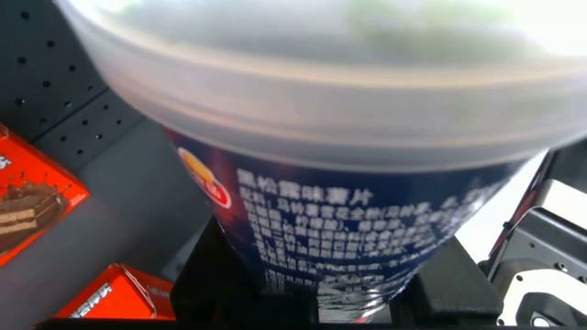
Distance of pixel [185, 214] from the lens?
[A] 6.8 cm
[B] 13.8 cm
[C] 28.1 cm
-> [C]
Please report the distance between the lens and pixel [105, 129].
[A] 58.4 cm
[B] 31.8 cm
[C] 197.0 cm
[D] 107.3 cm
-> [B]
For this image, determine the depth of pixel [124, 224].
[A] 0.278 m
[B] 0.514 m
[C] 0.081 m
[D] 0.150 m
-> [A]
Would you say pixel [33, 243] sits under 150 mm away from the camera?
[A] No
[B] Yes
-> [A]
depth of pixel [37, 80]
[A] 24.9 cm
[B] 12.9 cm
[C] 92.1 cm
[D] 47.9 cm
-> [A]
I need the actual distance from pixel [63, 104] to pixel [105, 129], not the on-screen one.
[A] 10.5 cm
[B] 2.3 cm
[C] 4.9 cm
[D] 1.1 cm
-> [C]
